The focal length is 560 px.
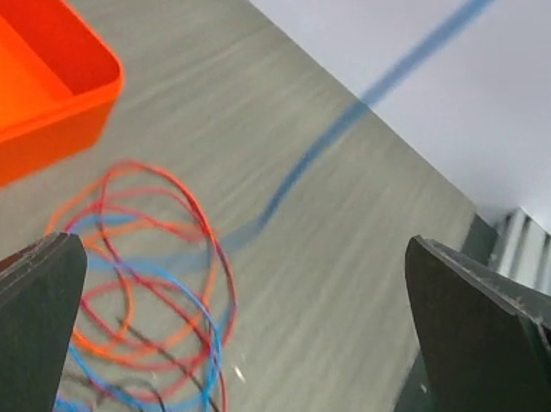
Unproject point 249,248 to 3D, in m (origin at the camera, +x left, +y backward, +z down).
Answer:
(0.019, -0.401, 0.030)

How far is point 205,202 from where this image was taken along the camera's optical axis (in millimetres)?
405

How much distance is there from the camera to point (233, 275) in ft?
1.25

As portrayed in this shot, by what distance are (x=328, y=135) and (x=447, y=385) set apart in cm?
42.6

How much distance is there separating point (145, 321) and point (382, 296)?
0.648ft

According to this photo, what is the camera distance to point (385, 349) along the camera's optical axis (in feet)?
1.35

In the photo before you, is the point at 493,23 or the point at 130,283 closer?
the point at 130,283

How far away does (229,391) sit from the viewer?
33.0cm

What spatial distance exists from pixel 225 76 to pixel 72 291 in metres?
0.39

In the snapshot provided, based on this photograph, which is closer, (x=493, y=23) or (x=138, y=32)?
(x=138, y=32)

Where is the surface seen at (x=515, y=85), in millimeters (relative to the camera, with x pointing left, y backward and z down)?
(-236, -553, -119)

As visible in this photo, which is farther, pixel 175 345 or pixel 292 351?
pixel 292 351

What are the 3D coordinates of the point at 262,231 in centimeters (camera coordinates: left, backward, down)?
(1.0, -41.8, 1.8)

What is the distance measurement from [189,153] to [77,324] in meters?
0.17

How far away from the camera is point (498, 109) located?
0.57 m

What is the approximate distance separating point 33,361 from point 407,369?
34.1 centimetres

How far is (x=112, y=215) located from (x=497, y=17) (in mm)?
406

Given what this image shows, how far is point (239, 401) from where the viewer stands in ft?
1.08

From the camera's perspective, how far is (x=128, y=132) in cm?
40.6

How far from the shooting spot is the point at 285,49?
589mm

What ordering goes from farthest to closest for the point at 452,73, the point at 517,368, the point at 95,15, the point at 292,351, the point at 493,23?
the point at 452,73, the point at 493,23, the point at 95,15, the point at 292,351, the point at 517,368

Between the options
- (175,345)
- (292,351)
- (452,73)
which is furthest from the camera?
(452,73)

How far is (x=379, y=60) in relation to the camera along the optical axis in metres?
0.60
